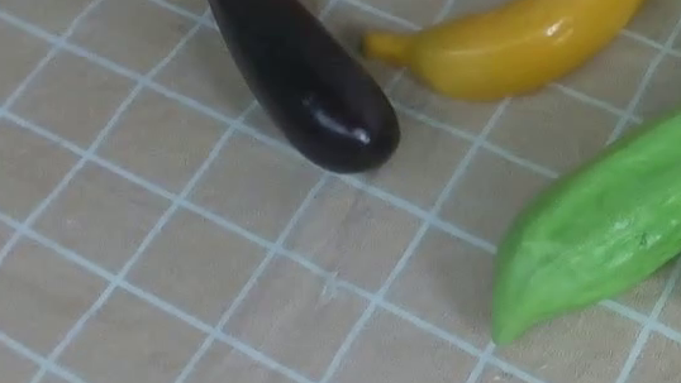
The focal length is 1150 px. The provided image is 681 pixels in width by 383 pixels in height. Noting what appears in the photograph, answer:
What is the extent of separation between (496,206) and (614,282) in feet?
0.227

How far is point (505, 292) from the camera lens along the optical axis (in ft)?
1.316

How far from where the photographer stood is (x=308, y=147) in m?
0.456

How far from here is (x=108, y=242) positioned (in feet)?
1.573

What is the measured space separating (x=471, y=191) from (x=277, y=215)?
79 millimetres

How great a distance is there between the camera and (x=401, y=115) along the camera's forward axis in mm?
483

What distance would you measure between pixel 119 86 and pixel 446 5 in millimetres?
147

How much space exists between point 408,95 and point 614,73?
0.289ft

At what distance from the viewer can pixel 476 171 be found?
0.462 metres

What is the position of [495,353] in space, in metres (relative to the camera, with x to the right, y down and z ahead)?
(0.057, 0.060, 0.423)

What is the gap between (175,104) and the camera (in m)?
0.507

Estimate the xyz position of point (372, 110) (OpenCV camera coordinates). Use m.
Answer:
(0.012, -0.032, 0.447)

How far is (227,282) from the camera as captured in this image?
1.507 feet

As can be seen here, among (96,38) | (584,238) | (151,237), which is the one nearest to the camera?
(584,238)

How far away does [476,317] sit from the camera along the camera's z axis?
431 mm

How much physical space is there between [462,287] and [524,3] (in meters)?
0.119

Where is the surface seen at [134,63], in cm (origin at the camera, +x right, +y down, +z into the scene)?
(-9.0, -5.7, 52.3)

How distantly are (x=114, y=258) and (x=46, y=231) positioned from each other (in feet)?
0.109

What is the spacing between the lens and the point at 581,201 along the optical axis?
1.306 feet

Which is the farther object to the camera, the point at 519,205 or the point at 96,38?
the point at 96,38

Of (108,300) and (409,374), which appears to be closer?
(409,374)

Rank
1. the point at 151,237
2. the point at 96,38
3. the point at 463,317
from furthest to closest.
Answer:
the point at 96,38, the point at 151,237, the point at 463,317
